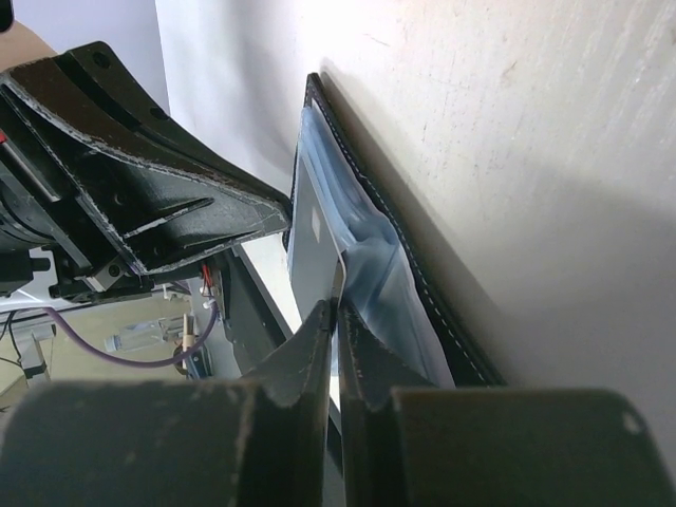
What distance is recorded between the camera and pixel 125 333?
853 millimetres

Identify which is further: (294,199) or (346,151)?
(294,199)

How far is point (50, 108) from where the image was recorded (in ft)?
0.523

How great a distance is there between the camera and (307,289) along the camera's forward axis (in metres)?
0.184

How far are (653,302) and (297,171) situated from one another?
0.134m

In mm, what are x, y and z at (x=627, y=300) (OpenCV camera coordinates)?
(53, 8, 75)

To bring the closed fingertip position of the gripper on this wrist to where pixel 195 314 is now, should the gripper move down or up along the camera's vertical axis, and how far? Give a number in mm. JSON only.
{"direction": "down", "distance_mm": 89}

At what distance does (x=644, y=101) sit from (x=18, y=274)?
323mm

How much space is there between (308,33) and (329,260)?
9.2cm

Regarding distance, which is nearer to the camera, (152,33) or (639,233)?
(639,233)

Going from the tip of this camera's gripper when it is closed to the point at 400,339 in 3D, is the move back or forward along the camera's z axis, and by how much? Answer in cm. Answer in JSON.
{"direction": "back", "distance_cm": 2.5}

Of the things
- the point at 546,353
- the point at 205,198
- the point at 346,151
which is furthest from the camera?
the point at 205,198

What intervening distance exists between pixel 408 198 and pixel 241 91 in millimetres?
181

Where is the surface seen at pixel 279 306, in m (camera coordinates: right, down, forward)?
(-0.041, 0.032, 0.280)

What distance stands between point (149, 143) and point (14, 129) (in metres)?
0.049

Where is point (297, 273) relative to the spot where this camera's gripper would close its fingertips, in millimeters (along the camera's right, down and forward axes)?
(-18, -11, 45)

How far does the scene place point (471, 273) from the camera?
4.33 inches

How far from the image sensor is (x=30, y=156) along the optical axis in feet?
0.549

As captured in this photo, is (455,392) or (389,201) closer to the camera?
(455,392)

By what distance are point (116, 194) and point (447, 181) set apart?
0.152 meters

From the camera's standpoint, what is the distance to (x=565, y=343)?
89mm

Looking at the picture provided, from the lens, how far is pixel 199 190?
0.182m

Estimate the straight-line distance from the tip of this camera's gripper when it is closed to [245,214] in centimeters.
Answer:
6.7

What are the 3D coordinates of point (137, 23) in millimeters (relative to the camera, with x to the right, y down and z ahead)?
(-298, -348, 603)

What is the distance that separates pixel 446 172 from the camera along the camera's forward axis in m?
0.111

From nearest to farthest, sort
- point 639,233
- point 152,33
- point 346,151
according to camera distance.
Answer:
point 639,233, point 346,151, point 152,33

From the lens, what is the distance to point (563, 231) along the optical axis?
84 millimetres
